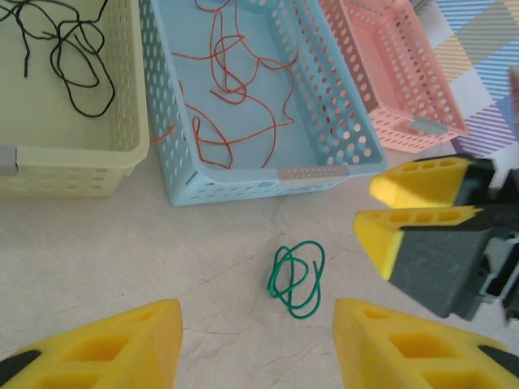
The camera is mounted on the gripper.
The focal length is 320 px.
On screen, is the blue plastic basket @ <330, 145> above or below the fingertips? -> above
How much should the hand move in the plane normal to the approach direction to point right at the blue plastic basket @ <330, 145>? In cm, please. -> right by 8.7 and down by 3.7
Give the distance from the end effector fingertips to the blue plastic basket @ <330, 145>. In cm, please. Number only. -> 30.2
